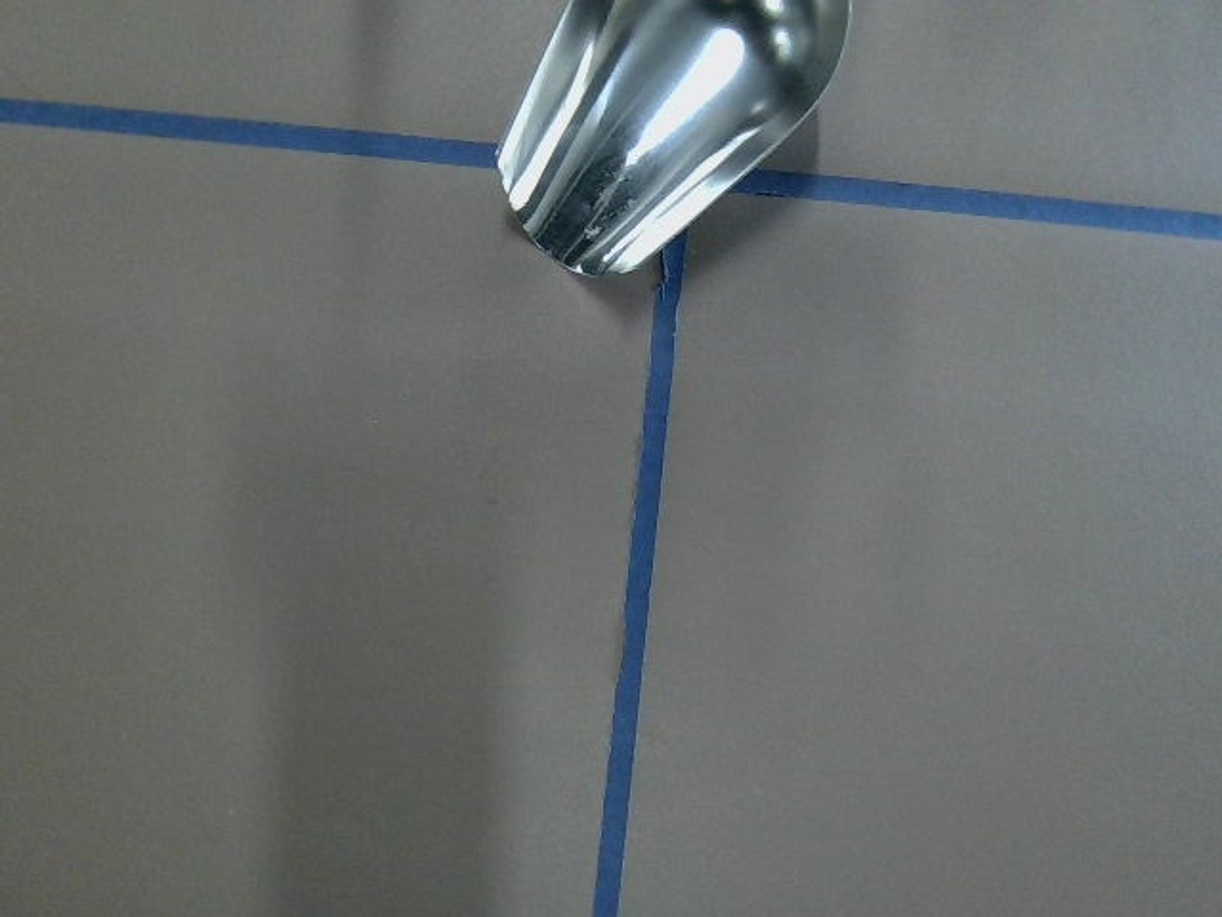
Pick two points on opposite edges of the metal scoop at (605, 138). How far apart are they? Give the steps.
Actual size ≈ 10.8 cm
Opposite edges: (503, 138), (785, 138)
Apparent size = 785 - 503 = 282 px
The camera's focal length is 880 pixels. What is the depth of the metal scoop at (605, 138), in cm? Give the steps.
Distance from the camera = focal length * actual size / apparent size = 880 * 10.8 / 282 = 33.7 cm
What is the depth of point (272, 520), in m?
0.360
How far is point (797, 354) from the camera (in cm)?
35.6
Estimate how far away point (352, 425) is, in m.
0.359
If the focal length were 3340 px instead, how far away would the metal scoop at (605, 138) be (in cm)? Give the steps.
Distance from the camera = focal length * actual size / apparent size = 3340 * 10.8 / 282 = 127.9 cm
